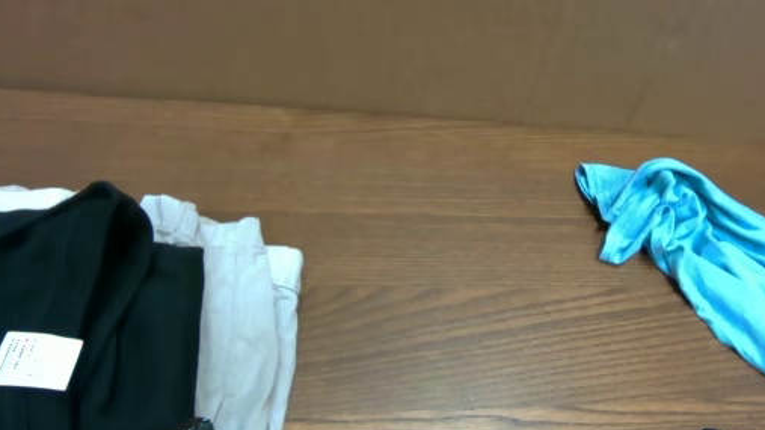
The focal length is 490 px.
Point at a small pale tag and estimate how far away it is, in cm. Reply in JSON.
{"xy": [36, 356], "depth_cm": 23.6}
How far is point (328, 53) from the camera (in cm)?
53.2
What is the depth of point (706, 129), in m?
0.671
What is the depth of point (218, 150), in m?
0.521
